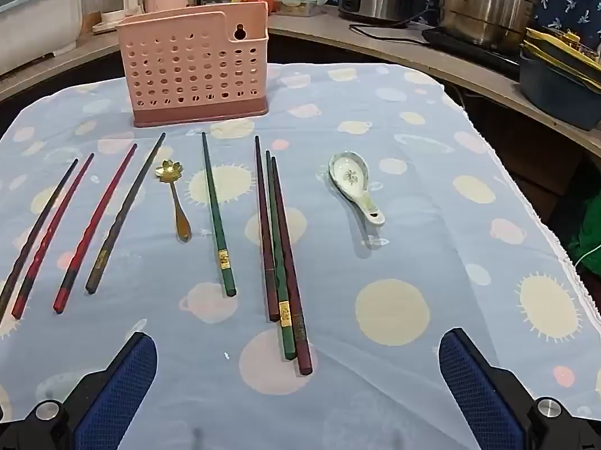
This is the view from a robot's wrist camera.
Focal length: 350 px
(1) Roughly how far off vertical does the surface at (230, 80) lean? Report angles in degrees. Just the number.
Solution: 4
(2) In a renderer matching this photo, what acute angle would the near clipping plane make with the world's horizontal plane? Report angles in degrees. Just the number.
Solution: 48
